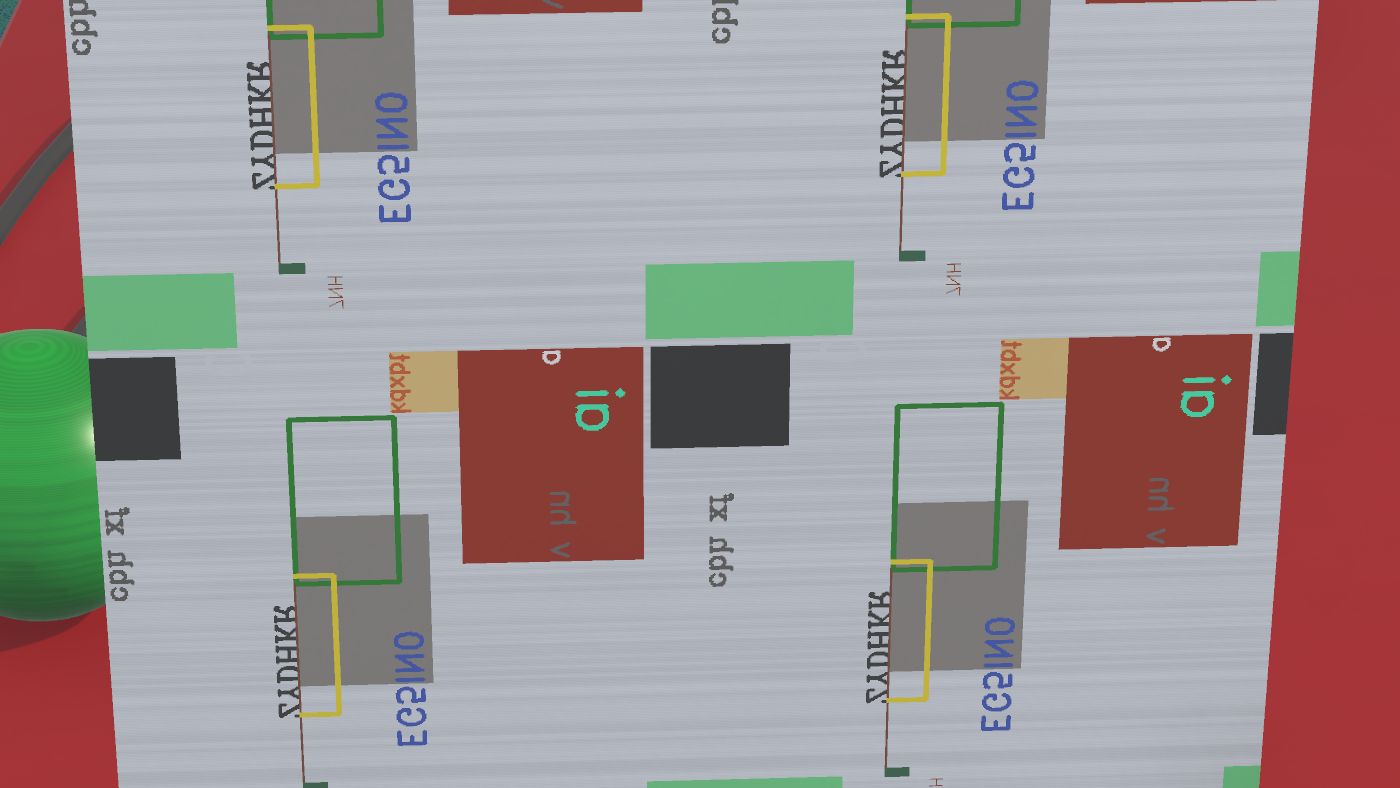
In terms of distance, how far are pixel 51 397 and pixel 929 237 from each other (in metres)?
0.319

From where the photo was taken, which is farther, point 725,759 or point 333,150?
point 725,759

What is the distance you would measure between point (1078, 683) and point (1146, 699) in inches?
0.50

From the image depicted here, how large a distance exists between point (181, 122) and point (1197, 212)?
0.167 meters

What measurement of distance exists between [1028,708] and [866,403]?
2.70 inches

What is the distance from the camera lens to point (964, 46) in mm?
725

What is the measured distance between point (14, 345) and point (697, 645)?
28.8cm

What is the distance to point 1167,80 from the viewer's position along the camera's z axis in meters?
0.730

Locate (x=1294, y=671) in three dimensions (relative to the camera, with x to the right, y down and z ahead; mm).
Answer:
(135, 63, 1020)

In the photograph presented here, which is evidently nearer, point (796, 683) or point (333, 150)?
point (333, 150)

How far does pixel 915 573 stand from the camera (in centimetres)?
77.2

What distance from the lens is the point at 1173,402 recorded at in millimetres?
759

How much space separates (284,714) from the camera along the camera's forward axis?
780mm

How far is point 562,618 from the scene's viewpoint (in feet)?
2.537

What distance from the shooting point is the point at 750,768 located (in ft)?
2.592

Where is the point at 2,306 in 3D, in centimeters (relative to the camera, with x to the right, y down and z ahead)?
(-18.2, -2.3, 117.3)

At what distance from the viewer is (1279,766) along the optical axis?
3.236 ft

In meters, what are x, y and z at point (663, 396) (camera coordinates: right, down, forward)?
(-0.006, 0.000, 0.753)

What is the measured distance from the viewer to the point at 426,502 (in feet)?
2.496

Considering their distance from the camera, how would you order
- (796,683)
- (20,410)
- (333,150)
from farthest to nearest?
(20,410)
(796,683)
(333,150)

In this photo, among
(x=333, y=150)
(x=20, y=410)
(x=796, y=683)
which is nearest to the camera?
(x=333, y=150)

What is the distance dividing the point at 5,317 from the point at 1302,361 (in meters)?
0.335
